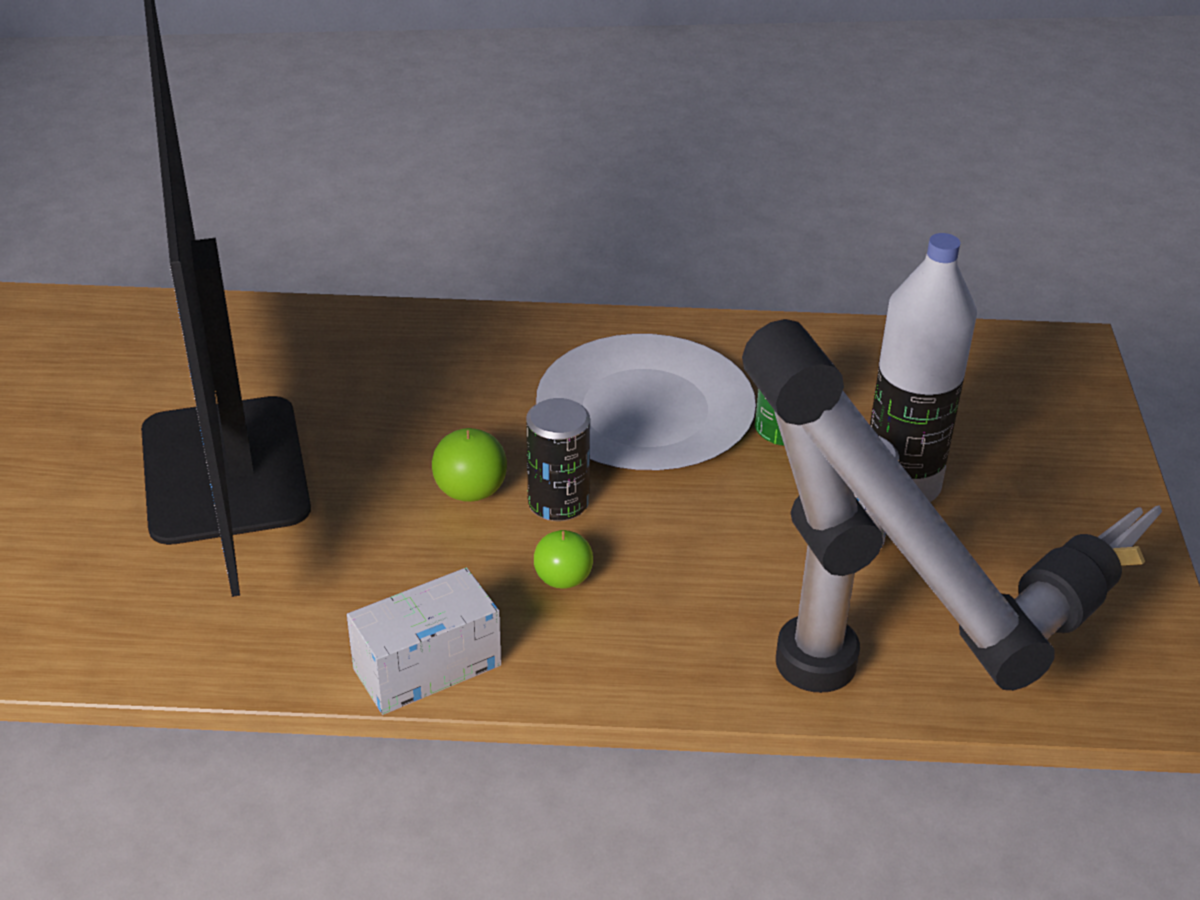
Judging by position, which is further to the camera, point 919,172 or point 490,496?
point 919,172

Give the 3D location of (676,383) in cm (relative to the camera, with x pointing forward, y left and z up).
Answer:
(190.1, -9.0, 7.8)

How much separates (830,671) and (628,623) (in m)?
0.211

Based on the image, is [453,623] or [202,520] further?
[202,520]

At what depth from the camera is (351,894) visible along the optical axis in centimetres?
222.7

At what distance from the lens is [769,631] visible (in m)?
1.603

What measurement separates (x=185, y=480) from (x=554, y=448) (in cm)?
41.5

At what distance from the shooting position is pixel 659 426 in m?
1.840

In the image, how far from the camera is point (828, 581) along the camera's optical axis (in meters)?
1.465

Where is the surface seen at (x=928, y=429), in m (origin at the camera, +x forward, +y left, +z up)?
(1.678, -0.342, 0.021)

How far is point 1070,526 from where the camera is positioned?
172.8 cm

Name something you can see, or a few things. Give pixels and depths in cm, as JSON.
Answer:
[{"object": "box", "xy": [424, 640], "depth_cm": 148.2}, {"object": "monitor", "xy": [175, 433], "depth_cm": 180.7}]

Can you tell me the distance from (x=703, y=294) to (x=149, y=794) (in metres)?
1.562

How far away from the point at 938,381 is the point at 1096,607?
0.281 metres

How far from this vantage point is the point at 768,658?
1575 mm

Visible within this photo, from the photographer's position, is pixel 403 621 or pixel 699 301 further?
pixel 699 301

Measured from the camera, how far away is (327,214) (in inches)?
140.39

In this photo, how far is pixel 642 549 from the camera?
66.54 inches
